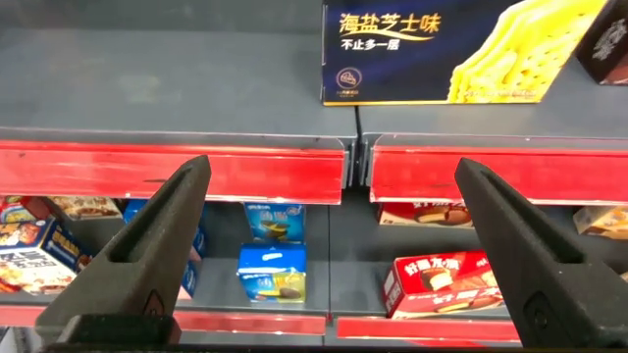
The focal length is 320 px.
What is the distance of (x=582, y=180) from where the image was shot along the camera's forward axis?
21.4 cm

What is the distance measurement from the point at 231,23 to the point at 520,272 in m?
0.323

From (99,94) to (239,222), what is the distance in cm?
41.5

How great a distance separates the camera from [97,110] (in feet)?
0.767

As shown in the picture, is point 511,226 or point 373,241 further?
point 373,241

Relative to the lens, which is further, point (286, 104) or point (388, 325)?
point (388, 325)

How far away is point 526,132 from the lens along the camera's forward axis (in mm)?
211

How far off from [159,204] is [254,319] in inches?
19.97

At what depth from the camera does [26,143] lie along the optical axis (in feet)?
0.711

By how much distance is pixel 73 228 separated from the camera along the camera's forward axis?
0.625 meters

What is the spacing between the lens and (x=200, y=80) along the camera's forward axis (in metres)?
0.258

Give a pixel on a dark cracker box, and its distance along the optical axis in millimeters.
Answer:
(461, 49), 198 millimeters

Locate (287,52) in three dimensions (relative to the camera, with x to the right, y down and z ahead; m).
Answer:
(-0.023, -0.109, 0.283)

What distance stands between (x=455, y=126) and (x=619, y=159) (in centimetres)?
10.5

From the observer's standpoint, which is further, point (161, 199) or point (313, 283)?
point (313, 283)

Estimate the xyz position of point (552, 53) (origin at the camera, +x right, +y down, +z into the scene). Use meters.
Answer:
(0.151, -0.077, 0.200)

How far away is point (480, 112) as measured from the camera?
0.737ft

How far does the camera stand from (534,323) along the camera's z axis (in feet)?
0.265
